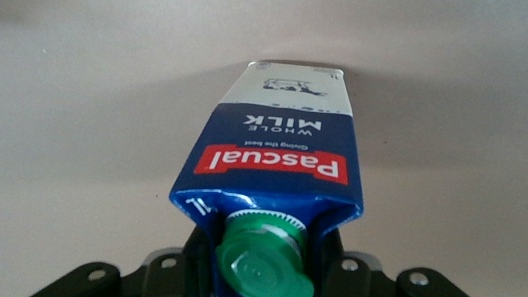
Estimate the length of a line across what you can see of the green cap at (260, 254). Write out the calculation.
Physical span ~ 2.7 cm
Edge pixels: (222, 242), (302, 268)
Apparent span = sqrt((302 - 222)**2 + (268 - 242)**2) = 84 px
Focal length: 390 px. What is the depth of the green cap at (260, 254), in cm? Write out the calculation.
Distance = focal length * physical span / apparent span = 390 * 2.7 / 84 = 12.5 cm
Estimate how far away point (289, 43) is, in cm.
31.9
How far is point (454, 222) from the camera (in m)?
0.354
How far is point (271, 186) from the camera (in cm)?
12.7
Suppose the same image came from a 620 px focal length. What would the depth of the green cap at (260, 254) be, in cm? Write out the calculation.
Distance = focal length * physical span / apparent span = 620 * 2.7 / 84 = 19.9 cm
